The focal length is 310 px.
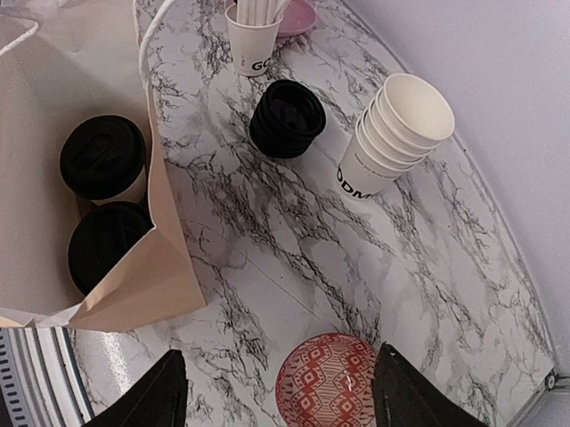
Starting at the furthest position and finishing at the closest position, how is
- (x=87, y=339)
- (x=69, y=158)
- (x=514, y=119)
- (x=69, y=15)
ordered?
(x=514, y=119)
(x=87, y=339)
(x=69, y=158)
(x=69, y=15)

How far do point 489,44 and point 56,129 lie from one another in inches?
25.94

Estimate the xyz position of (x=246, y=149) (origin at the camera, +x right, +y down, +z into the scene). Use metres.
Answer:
(-0.044, -0.088, 0.427)

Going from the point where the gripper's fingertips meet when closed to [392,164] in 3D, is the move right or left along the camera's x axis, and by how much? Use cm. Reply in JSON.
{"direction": "right", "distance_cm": 12.3}

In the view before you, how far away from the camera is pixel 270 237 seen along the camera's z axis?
381mm

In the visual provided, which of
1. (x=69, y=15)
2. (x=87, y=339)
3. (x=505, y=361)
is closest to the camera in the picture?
(x=69, y=15)

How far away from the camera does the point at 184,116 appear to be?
1.418ft

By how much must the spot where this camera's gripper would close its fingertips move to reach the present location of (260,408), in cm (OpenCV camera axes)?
(-2.0, 16.9, 20.1)

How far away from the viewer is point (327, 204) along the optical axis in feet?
1.36

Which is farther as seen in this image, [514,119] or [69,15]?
[514,119]

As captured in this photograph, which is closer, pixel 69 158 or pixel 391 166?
pixel 69 158

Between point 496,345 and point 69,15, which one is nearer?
point 69,15

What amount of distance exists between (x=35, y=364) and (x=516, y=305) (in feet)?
2.38

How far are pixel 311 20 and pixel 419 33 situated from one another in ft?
0.78

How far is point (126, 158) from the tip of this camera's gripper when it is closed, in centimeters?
22.8

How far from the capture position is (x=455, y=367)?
1.141ft

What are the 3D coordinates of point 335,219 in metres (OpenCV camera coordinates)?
(0.077, 0.011, 0.407)

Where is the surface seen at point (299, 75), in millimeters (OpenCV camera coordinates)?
(40, -243, 512)

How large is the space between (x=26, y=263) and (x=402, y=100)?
1.224 feet

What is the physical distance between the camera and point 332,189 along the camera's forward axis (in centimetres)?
42.6

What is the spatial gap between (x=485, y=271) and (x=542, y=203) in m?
0.17

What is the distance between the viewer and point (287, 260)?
14.67 inches

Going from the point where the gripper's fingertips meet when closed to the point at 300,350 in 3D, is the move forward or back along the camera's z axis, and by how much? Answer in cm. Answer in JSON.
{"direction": "forward", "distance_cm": 19.8}

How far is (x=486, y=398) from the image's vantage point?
333 mm

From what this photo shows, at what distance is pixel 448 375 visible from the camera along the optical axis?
34.1 centimetres

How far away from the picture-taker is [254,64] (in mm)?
468

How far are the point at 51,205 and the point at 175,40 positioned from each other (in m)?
0.43
